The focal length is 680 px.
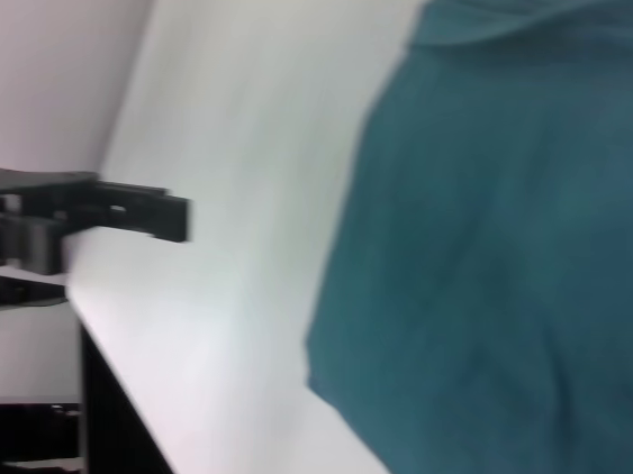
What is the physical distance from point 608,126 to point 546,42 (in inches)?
2.14

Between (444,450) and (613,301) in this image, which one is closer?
(613,301)

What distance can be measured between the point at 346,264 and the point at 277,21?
242 millimetres

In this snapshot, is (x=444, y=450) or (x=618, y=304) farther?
(x=444, y=450)

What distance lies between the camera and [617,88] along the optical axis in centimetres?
25.9

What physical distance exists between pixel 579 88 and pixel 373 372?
15.4cm

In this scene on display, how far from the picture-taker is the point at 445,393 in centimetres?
28.7

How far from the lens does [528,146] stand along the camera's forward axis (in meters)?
0.279

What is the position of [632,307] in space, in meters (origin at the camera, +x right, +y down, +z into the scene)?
(0.107, 0.024, 0.234)

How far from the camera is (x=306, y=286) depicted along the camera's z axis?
0.409 metres

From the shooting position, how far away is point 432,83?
32.8cm

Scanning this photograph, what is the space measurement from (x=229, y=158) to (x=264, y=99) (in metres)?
0.054

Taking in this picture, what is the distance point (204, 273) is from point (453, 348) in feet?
0.885

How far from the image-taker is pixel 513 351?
0.870ft

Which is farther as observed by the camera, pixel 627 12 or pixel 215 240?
pixel 215 240

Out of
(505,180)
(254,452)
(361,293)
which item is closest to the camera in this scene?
(505,180)

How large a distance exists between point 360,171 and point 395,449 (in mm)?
140

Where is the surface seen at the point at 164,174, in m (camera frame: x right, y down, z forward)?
(-0.136, -0.056, 0.610)

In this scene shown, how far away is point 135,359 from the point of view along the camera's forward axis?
0.578 metres

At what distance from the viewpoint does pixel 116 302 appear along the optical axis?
63.8cm

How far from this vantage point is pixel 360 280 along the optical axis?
0.340 m

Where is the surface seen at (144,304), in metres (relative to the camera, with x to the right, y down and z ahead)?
(-0.149, 0.059, 0.589)

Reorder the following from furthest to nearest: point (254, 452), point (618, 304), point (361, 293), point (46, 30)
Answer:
point (46, 30) > point (254, 452) > point (361, 293) > point (618, 304)
